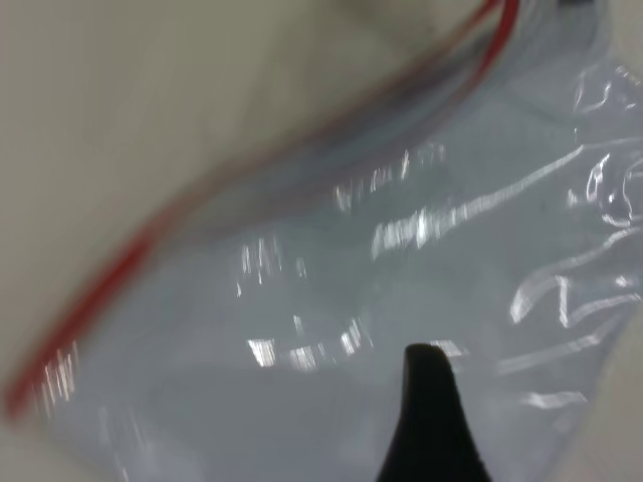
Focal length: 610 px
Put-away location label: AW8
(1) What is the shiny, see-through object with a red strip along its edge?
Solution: It looks like a clear plastic zip bag.
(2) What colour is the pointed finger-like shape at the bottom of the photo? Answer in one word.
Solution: Black
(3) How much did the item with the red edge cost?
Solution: Can't tell from the photo.
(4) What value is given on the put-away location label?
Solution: AW8
(5) From the camera, how far is the zipper near (90,302)? I need it in millimetres. Just the number.
Solution: 299
